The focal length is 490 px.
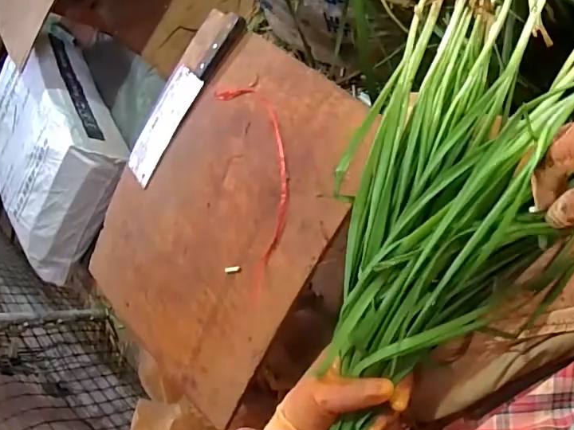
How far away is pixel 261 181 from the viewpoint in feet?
1.93

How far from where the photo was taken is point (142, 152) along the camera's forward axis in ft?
2.35

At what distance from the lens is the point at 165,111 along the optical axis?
68.6 cm

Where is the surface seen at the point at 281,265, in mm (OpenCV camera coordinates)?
(-7, 57, 565)

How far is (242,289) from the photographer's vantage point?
0.60 meters

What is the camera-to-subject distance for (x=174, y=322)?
0.66 metres

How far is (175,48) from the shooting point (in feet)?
3.72

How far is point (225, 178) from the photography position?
2.036 ft

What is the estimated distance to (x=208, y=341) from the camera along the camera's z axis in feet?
2.04

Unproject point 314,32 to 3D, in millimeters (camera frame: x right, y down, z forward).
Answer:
(23, -253, 660)

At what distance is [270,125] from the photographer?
0.59m
